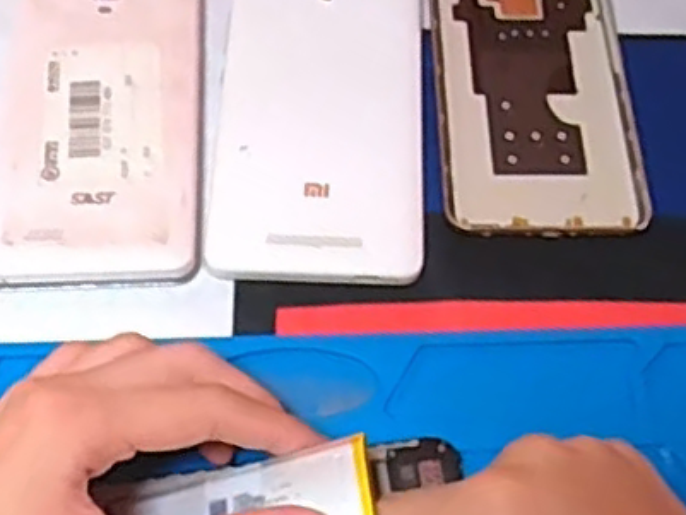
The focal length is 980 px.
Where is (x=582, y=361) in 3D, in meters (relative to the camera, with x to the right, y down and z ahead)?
(0.079, 0.034, 0.322)

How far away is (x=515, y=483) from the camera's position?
0.751 ft

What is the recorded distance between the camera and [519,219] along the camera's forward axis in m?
0.35

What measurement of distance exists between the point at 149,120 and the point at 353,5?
97 millimetres

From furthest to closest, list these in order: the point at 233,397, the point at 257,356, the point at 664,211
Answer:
the point at 664,211, the point at 257,356, the point at 233,397

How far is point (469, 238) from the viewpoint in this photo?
347 mm

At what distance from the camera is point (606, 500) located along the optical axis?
0.24 meters

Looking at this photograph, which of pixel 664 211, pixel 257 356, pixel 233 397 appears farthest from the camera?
pixel 664 211

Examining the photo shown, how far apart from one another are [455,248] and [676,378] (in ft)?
0.28

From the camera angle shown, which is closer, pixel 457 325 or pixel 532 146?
pixel 457 325

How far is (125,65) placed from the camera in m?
0.37

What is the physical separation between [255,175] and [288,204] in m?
0.02

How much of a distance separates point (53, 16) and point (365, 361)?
0.605 ft

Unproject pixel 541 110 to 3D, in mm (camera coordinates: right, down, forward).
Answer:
(77, -57, 378)

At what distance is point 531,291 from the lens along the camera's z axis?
0.34m

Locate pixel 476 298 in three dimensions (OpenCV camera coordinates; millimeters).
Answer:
(46, 14, 335)

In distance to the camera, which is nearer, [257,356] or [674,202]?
[257,356]

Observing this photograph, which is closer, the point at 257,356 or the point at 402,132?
the point at 257,356

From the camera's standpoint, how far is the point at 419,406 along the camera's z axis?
1.028 feet

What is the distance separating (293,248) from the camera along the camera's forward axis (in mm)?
337

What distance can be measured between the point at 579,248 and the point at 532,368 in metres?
0.05

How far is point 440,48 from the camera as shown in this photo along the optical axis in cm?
39.1

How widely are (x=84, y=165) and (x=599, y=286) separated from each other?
185mm
